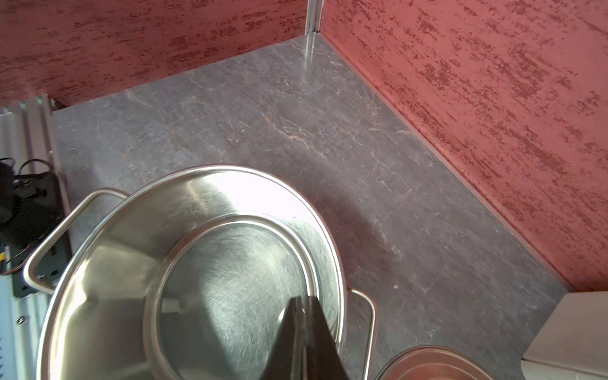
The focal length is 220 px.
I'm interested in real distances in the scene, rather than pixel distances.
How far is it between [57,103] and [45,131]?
0.102 m

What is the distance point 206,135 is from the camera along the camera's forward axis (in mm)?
476

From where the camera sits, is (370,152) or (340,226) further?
(370,152)

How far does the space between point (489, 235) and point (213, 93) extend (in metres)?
0.681

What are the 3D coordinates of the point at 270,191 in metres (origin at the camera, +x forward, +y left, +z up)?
(0.289, 0.045, -0.001)

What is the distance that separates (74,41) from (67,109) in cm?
13.3

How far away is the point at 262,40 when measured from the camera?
2.193 ft

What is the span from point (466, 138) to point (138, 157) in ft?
2.297

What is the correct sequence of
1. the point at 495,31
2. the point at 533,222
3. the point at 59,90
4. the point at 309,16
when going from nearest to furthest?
the point at 495,31 → the point at 533,222 → the point at 59,90 → the point at 309,16

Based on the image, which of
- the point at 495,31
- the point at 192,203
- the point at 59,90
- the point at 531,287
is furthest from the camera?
the point at 59,90

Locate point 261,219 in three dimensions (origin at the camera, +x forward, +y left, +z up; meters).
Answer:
(0.403, 0.079, -0.050)

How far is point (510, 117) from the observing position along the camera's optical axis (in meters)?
0.404

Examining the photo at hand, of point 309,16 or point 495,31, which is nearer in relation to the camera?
point 495,31

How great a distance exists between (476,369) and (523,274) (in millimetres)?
201

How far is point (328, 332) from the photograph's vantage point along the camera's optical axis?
7.4 centimetres

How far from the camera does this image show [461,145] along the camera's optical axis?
49.9 cm

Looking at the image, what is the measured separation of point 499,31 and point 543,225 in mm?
353

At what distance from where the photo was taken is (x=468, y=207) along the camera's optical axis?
471 mm

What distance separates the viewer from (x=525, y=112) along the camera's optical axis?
38.3cm

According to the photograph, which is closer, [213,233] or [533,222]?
[213,233]

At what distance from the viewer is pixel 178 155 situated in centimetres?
44.6

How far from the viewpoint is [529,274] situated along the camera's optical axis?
16.64 inches

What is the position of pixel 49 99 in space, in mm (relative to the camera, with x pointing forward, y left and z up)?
(475, 574, 190)
